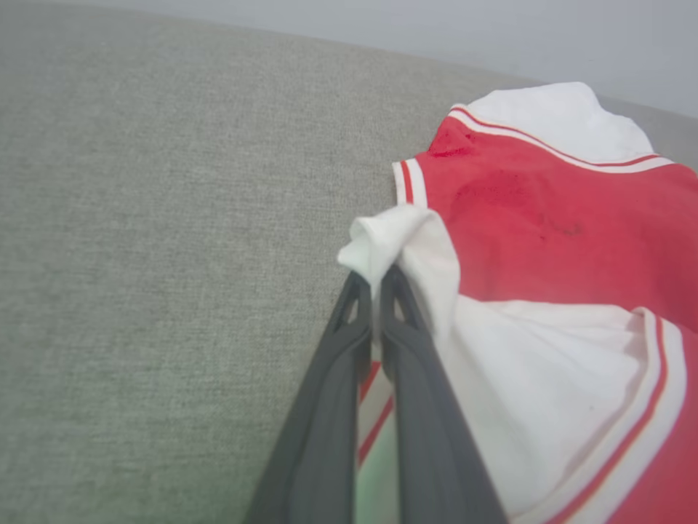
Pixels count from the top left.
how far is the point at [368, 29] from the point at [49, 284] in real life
Approx. 45.4 centimeters.
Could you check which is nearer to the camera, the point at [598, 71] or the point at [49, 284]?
The point at [49, 284].
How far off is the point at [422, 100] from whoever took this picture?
Approx. 25.6 centimeters.
